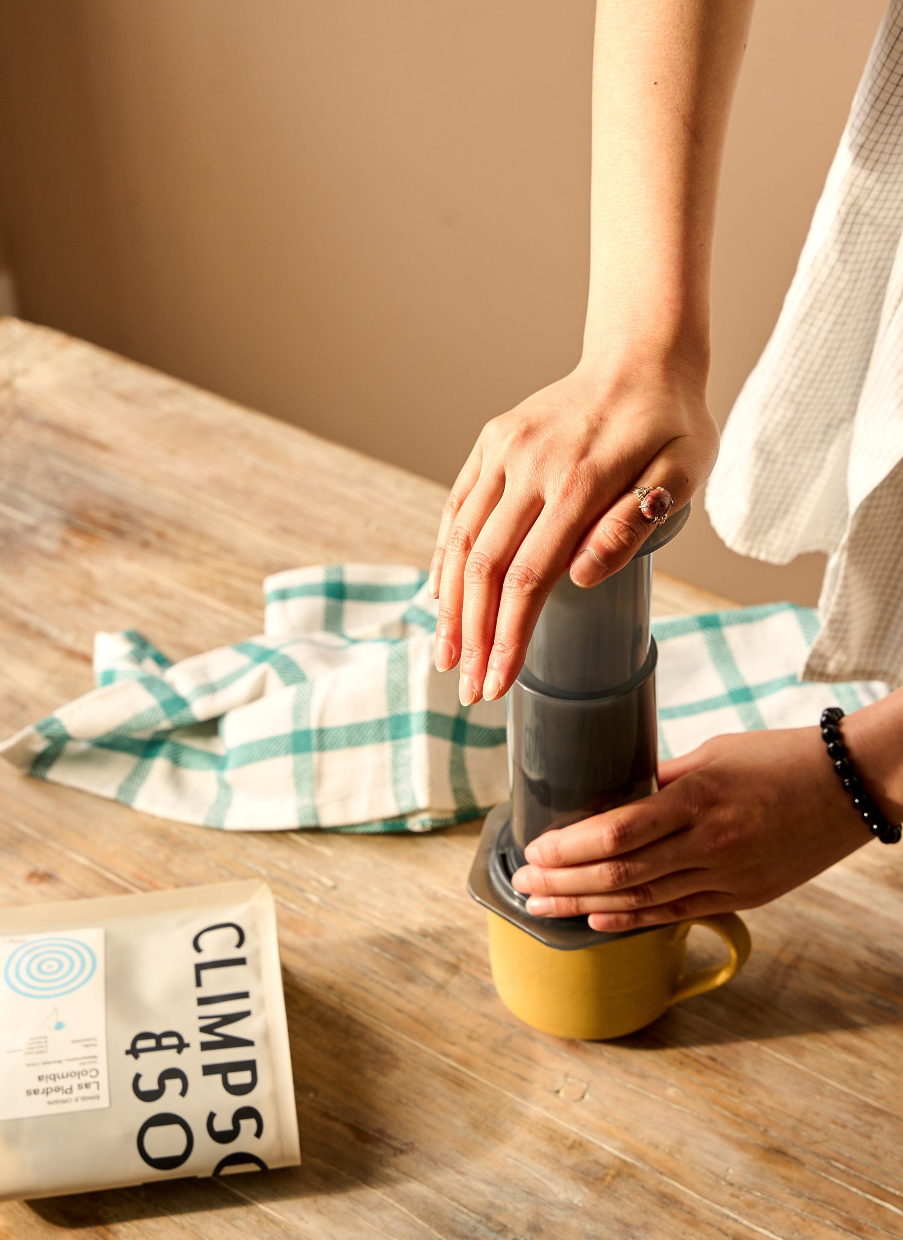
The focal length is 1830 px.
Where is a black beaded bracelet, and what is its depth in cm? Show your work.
Position in the image: (855, 780)
Opposite edges: (822, 712), (888, 844)
Apparent size = √((888 - 822)² + (844 - 712)²) = 148 px
Actual size ≈ 6.9 cm
Distance from the camera = focal length · actual size / apparent size = 1830 · 6.9 / 148 = 85.3 cm
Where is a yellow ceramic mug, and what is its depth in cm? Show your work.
Position in the image: (607, 977)
Opposite edges: (496, 987), (746, 957)
Apparent size = √((746 - 496)² + (987 - 957)²) = 252 px
Actual size ≈ 11.8 cm
Distance from the camera = focal length · actual size / apparent size = 1830 · 11.8 / 252 = 85.7 cm
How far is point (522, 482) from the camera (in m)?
0.791
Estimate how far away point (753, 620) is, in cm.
110.3
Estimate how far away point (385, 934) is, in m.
0.938
